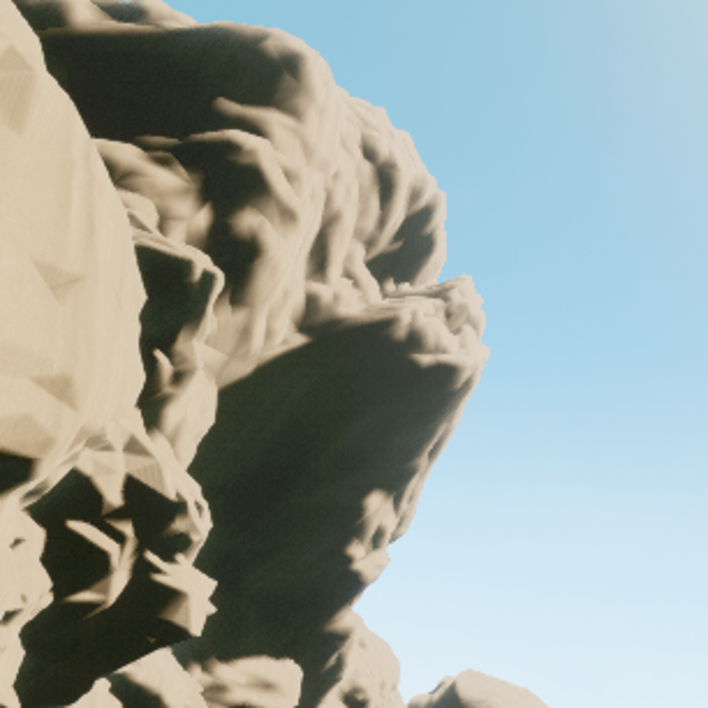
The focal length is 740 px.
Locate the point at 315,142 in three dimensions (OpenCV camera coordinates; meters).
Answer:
(-1.17, -7.96, 32.22)

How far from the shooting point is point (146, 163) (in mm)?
25634

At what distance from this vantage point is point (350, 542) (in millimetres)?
39695

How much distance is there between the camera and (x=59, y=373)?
9.99m

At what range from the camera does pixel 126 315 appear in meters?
12.8

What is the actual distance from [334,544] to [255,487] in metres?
6.83

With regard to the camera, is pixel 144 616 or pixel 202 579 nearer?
pixel 144 616

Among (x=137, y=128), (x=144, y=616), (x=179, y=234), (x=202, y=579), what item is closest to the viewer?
(x=144, y=616)

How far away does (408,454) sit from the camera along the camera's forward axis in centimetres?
4145

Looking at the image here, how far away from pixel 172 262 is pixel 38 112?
731 cm

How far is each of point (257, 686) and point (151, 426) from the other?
17944 mm

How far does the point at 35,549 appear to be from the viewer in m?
15.8

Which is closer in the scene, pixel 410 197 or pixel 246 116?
pixel 246 116

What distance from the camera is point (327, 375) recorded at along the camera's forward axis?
3497cm

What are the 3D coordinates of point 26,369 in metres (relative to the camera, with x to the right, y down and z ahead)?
(-3.71, 0.30, 9.55)

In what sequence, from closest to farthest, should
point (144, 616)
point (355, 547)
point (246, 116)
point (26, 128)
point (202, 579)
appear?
point (26, 128), point (144, 616), point (202, 579), point (246, 116), point (355, 547)

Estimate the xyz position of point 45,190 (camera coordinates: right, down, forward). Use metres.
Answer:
(-4.06, -2.03, 11.63)

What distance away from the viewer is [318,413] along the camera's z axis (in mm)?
35542

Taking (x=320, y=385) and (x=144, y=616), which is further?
(x=320, y=385)

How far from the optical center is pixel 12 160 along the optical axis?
37.2 feet

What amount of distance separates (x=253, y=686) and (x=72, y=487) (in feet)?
70.1

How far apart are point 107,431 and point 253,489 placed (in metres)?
18.9

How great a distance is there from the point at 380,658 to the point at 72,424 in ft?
152
